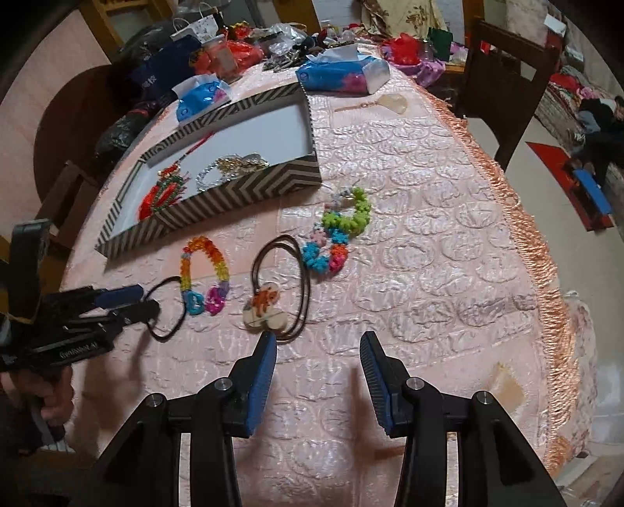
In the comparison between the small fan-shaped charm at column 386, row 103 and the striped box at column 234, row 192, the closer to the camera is the striped box.
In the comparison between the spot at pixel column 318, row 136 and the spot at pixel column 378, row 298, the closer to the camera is the spot at pixel column 378, row 298.
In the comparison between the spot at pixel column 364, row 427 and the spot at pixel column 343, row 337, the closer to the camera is the spot at pixel column 364, row 427.
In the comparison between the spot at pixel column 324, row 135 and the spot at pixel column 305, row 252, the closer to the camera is the spot at pixel column 305, row 252.
